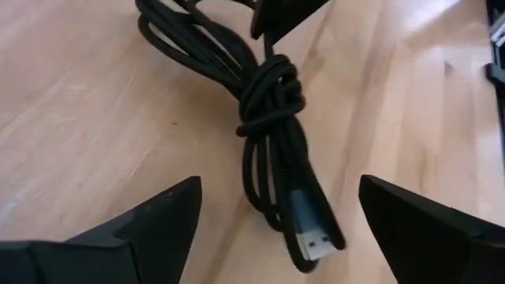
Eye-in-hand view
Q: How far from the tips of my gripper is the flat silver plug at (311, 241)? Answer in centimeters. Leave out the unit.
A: 2.7
